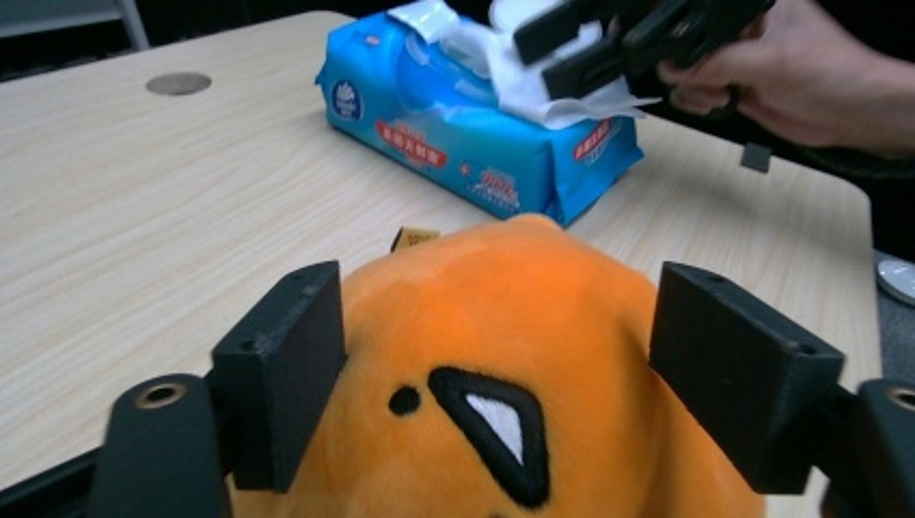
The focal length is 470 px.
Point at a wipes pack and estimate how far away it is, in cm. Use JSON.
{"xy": [417, 102], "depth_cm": 28.4}
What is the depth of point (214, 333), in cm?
21.1
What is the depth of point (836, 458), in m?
0.07
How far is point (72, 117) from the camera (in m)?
0.34
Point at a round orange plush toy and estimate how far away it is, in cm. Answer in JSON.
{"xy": [503, 415], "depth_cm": 8.6}
